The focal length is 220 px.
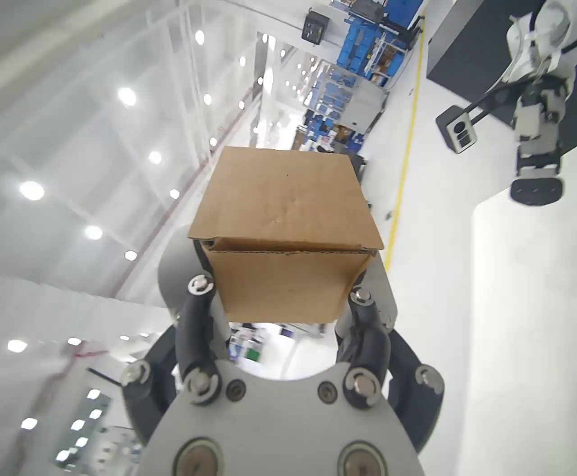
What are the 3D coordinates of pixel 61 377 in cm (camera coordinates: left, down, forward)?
(658.0, 407.9, 578.4)

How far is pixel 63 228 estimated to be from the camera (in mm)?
5151

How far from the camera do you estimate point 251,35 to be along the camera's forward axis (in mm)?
7018

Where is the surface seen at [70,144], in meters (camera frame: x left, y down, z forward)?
(4.712, -2.136, 4.456)

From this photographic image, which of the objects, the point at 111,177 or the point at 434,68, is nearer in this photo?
the point at 434,68

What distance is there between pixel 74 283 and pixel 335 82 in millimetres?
9452

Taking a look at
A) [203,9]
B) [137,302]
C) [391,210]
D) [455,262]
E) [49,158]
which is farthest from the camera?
[137,302]

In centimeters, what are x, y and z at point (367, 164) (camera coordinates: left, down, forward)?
(-181.9, -160.3, 449.7)

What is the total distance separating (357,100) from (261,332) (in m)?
7.27

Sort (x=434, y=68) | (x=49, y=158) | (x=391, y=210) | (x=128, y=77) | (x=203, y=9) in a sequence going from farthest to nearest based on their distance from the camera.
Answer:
(x=203, y=9), (x=128, y=77), (x=49, y=158), (x=391, y=210), (x=434, y=68)

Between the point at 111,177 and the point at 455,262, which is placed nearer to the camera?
the point at 455,262

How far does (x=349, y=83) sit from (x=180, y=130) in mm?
5610

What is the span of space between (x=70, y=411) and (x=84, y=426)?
2.377ft

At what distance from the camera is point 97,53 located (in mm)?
4079

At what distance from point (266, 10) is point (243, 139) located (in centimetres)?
433.8

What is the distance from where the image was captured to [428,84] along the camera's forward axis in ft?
10.11

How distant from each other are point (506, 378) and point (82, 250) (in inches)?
329.02

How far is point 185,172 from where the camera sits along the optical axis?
27.816 ft

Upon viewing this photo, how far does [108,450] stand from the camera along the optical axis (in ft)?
20.70

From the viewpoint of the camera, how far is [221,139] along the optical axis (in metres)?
9.12

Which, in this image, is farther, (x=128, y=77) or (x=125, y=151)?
(x=125, y=151)

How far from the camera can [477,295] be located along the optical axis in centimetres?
52.3

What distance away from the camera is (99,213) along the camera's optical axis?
5937mm
